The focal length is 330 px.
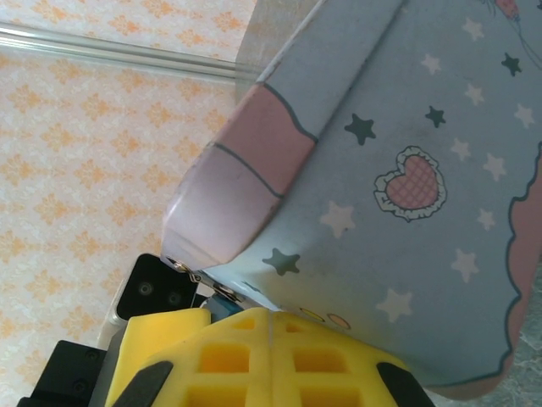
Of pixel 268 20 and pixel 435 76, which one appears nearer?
pixel 435 76

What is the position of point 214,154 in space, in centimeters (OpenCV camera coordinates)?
(-1.1, -0.8, 6.1)

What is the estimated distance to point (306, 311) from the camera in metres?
0.077

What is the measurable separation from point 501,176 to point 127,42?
77.3 centimetres

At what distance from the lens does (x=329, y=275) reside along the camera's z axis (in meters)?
0.067

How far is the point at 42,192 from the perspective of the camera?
2.047 ft

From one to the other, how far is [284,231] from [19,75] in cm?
80.2

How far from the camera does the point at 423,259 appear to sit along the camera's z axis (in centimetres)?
7.1

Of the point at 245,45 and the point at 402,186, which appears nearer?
the point at 402,186

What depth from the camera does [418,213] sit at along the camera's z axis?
7.2 cm

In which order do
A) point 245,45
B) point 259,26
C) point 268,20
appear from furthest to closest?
point 245,45 > point 259,26 > point 268,20

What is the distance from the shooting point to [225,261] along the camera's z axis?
6.8 cm

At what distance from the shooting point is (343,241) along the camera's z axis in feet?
0.217

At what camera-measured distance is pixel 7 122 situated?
623 millimetres

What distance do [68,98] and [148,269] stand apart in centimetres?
62.4

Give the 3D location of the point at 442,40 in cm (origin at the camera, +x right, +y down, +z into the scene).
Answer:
(4.2, -4.0, 8.2)

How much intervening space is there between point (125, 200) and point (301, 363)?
2.209 feet

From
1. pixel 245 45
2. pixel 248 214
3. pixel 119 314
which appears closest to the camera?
pixel 248 214

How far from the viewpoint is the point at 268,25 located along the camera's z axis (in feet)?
1.570

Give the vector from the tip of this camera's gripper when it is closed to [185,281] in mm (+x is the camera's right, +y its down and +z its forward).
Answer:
(-56, 16, 115)

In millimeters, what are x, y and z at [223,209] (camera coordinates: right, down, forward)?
(-10, 2, 62)

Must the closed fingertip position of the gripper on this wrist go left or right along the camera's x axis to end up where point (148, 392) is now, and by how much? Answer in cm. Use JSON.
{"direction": "left", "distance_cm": 2.1}

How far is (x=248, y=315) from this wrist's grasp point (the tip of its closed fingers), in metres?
0.012

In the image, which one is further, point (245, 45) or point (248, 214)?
point (245, 45)

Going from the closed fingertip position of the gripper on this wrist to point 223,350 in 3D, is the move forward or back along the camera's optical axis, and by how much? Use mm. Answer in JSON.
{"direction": "back", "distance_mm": 22}

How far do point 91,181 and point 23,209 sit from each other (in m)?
0.124

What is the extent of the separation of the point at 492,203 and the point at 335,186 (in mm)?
42
